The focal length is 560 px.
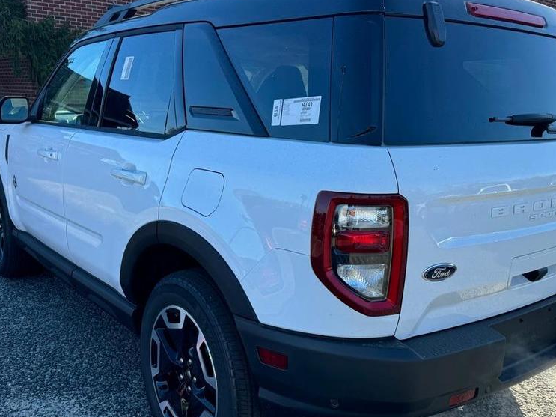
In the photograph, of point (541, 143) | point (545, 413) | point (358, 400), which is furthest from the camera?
point (545, 413)

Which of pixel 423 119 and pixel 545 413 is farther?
pixel 545 413

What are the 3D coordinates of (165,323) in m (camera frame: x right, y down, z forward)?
(-0.48, 0.49, 2.41)

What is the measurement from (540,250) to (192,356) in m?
1.41

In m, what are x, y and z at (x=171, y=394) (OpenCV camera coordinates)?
(-0.47, 0.82, 2.46)

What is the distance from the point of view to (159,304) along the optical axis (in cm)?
239

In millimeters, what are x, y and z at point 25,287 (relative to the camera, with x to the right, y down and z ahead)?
(-1973, 615, 4380)

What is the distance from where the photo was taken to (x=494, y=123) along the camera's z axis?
2.05 meters

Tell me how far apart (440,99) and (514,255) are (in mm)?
615

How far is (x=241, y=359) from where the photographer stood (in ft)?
6.55

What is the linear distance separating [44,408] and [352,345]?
181 centimetres

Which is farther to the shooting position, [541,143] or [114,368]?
[114,368]

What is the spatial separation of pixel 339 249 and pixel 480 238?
0.52m

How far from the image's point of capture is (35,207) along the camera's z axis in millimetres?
3672

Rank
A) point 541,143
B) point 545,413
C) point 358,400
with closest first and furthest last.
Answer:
point 358,400
point 541,143
point 545,413

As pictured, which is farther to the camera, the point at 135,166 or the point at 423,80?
the point at 135,166

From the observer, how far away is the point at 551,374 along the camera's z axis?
3.21m

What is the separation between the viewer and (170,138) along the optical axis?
7.90ft

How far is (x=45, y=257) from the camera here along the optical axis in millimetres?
3536

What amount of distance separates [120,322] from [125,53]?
4.54 feet

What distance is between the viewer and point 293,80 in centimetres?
198

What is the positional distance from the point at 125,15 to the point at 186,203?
5.47 ft

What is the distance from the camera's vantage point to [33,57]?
1373cm
